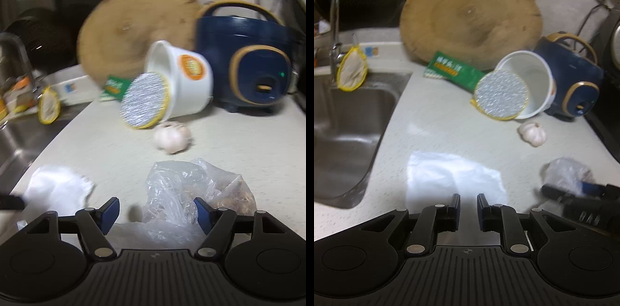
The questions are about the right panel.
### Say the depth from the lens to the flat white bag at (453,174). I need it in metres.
The camera is 0.239 metres from the flat white bag at (453,174).

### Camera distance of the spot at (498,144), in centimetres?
30.0 centimetres, roughly.

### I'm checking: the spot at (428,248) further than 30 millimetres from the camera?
Yes.

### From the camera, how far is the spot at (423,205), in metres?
The camera is 0.198 metres from the spot at (423,205).

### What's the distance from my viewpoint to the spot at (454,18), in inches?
Estimated at 14.6 inches.

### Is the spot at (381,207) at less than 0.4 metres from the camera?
Yes.

